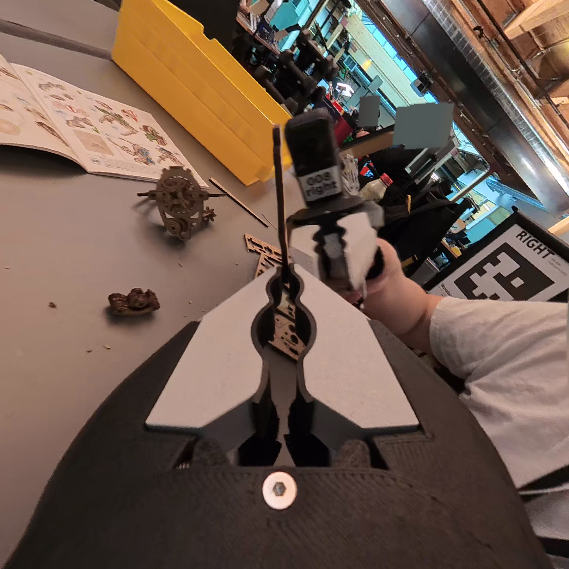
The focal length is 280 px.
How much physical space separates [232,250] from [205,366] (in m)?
0.265

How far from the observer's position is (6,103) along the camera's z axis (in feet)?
0.730

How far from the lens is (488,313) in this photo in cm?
40.4

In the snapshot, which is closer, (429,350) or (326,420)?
(326,420)

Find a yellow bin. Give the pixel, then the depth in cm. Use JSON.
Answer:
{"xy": [188, 75], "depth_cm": 41.8}

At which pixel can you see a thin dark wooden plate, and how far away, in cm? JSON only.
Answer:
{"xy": [279, 192], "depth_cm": 11.7}

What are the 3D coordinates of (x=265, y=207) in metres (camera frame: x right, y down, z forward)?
(-0.032, -0.132, 0.487)

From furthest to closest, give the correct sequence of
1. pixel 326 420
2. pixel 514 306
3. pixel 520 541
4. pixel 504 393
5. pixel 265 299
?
pixel 514 306 → pixel 504 393 → pixel 265 299 → pixel 326 420 → pixel 520 541

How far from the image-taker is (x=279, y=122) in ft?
1.964

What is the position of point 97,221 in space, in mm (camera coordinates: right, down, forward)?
(-150, -50, 231)

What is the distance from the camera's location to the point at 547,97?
4.439m

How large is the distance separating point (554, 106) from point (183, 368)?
21.776ft

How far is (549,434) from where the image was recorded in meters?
0.277

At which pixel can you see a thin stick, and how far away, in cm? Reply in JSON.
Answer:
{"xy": [239, 203], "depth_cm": 42.0}

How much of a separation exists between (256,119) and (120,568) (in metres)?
0.473

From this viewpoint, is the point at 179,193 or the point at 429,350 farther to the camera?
the point at 429,350

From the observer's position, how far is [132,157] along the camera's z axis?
314 mm

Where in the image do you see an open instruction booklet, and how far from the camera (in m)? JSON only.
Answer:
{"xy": [41, 119], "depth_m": 0.241}

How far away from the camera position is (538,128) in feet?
15.449

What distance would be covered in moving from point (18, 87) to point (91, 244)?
165 millimetres

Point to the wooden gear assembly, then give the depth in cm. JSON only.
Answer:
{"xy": [181, 207], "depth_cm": 27.2}

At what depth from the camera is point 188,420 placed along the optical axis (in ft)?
0.213

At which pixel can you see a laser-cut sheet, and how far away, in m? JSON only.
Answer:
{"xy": [265, 255], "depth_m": 0.365}
